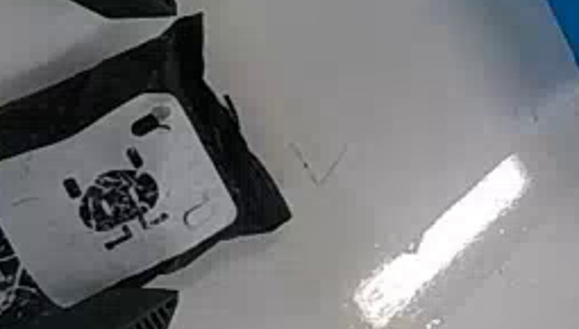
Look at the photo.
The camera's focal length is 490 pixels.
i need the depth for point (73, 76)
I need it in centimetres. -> 18.7
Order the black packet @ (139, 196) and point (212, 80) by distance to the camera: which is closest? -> black packet @ (139, 196)
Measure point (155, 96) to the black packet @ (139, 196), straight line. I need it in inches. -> 1.4
